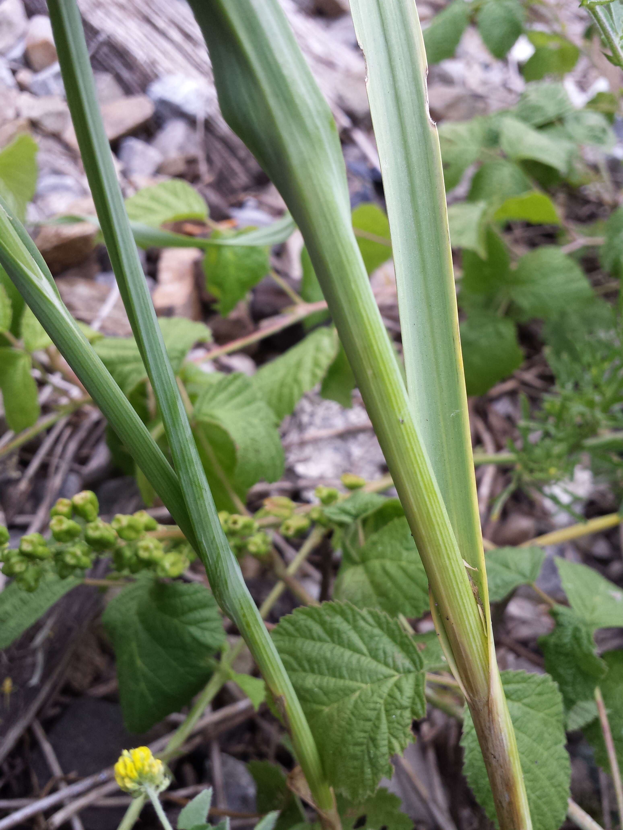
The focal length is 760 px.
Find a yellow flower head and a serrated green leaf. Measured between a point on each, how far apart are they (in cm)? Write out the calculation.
Yellow flower head: at (140, 771), depth ≈ 15.8 cm
Serrated green leaf: at (354, 689), depth ≈ 17.6 cm
Offset in the image plane ≈ 4.6 cm
Depth offset = 17.6 - 15.8 = 1.8 cm
Total distance = √(offset in the image plane² + depth offset²) = √(4.6² + 1.8²) = 4.9 cm
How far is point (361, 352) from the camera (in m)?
0.15
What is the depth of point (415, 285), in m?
0.15
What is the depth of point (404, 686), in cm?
17.5
